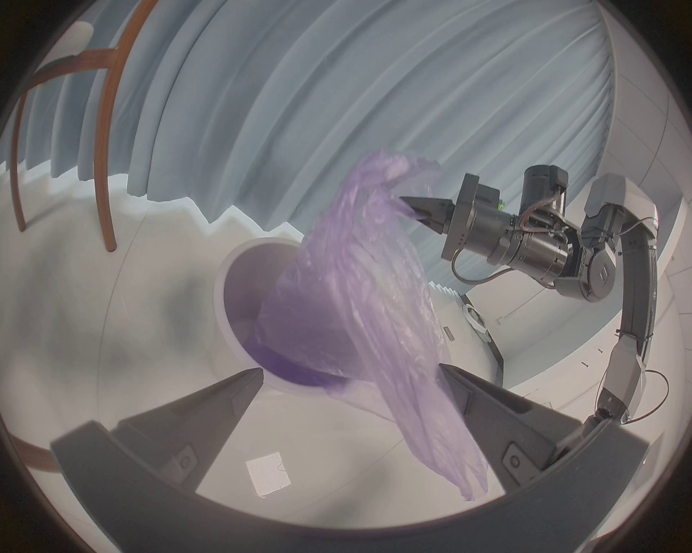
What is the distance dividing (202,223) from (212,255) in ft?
0.408

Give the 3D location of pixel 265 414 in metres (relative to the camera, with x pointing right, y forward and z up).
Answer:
(-0.158, 0.293, -0.268)

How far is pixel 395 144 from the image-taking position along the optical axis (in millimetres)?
480

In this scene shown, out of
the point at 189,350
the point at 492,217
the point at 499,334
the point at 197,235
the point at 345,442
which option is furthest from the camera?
the point at 499,334

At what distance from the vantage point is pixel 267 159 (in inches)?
16.59

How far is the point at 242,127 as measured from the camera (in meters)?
0.306

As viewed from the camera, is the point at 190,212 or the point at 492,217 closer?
the point at 492,217

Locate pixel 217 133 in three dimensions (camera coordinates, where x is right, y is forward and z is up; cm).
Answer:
(-32.1, 33.0, 35.7)

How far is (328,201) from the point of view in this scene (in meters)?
0.604

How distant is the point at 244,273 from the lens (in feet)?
0.807

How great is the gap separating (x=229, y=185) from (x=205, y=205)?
0.090 m

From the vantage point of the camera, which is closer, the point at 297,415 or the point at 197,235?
the point at 297,415

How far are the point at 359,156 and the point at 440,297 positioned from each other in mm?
1343

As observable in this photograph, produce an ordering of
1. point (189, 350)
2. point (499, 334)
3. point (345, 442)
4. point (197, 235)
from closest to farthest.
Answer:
point (189, 350), point (345, 442), point (197, 235), point (499, 334)

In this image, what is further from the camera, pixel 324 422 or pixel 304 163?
pixel 304 163

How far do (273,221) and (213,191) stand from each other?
208mm

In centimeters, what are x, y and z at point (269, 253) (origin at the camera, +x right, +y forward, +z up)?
(-11.9, 27.1, 3.7)

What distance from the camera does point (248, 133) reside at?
32.9cm

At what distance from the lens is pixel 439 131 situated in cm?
49.3

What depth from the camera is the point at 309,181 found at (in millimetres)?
537

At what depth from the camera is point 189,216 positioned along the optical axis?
434 millimetres

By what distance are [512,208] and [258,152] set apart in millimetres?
1493

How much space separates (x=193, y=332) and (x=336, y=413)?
1.194 feet
